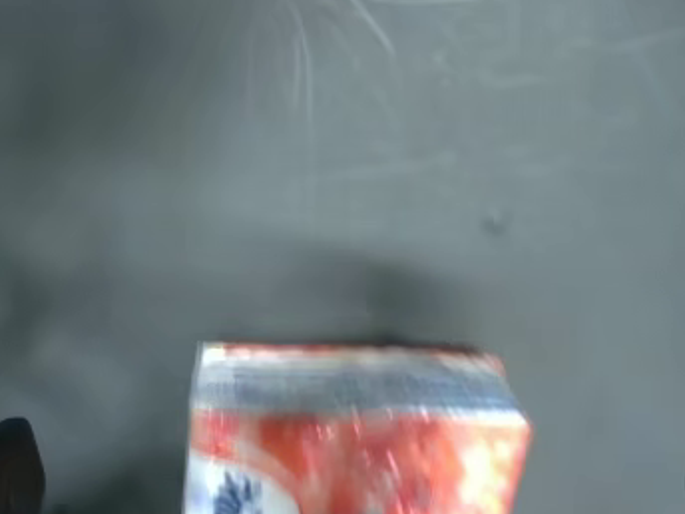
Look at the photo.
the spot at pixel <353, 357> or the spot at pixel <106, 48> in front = the spot at pixel <106, 48>
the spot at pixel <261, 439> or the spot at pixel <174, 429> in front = the spot at pixel <261, 439>
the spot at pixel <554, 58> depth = 14.3cm
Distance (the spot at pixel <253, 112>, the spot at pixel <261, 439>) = 6.9cm
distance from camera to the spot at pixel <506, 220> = 15.5cm
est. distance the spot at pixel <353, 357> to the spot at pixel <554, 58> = 8.4cm
